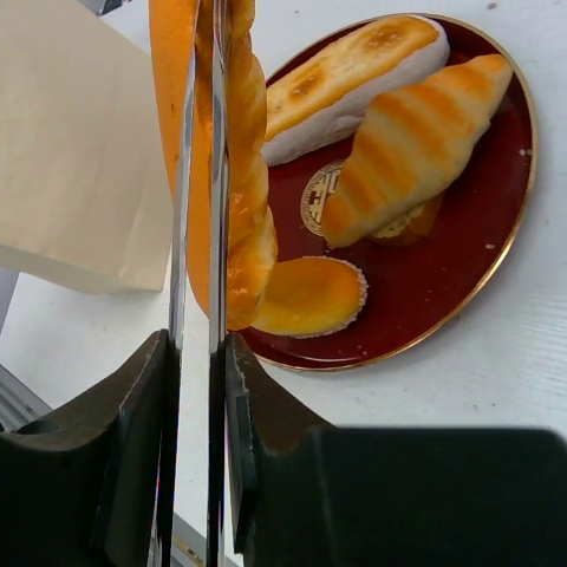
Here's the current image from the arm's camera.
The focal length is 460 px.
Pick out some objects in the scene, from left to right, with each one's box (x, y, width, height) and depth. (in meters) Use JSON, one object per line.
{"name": "dark red plate", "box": [241, 14, 296, 356], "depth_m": 0.333}
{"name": "small yellow bread", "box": [253, 256, 114, 82], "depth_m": 0.334}
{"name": "croissant bread", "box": [262, 14, 188, 151], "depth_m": 0.378}
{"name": "small yellow bread", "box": [321, 54, 192, 193], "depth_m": 0.286}

